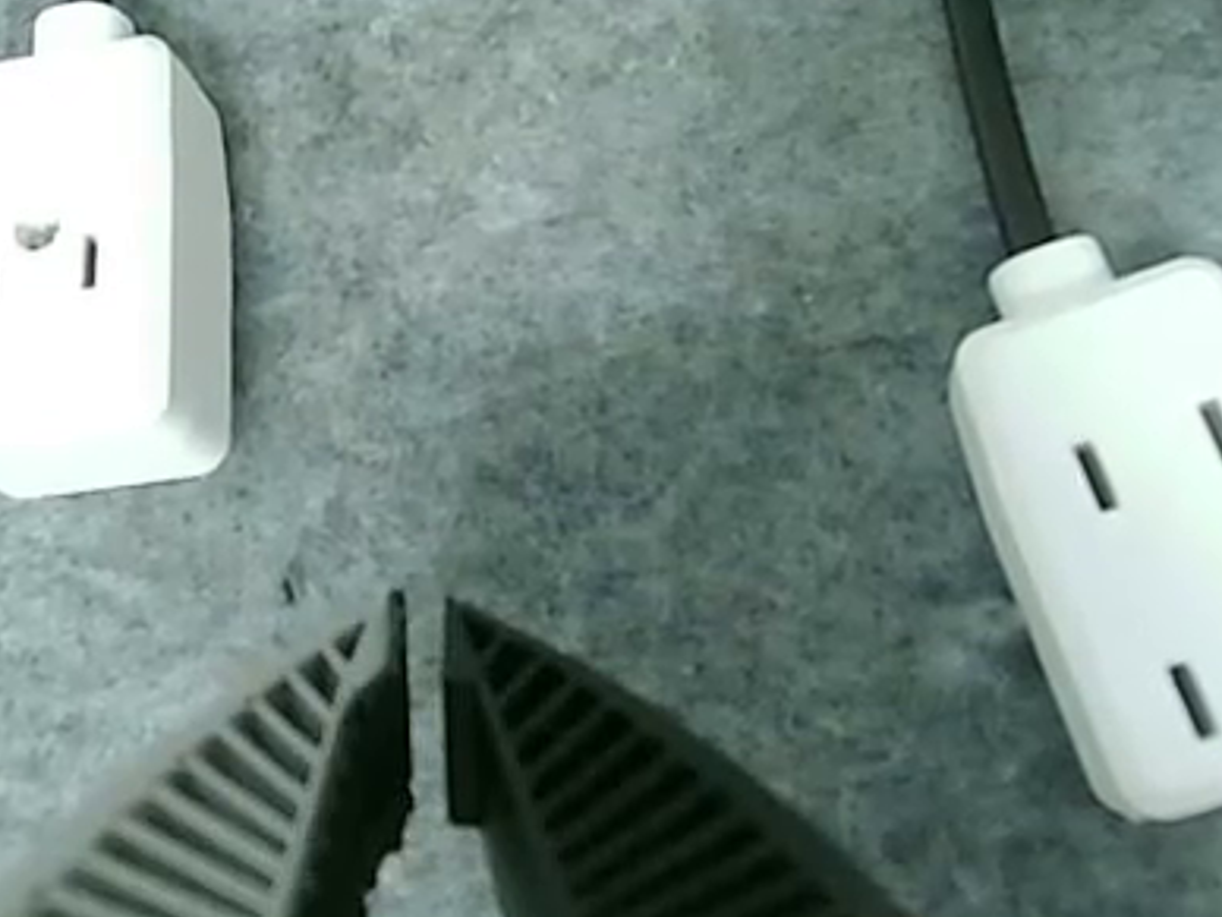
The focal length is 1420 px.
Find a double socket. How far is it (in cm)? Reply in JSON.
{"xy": [1185, 521], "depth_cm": 13.0}
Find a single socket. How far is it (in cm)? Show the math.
Position in the image: (70, 269)
Endpoints: (68, 491), (82, 0)
Apparent size = sqrt((82 - 68)**2 + (491 - 0)**2) = 491 px
True size ~ 5.8 cm
Distance = focal length * true size / apparent size = 1420 * 5.8 / 491 = 16.8 cm
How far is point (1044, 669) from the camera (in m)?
0.15
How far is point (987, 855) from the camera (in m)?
0.15
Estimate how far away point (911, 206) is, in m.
0.16
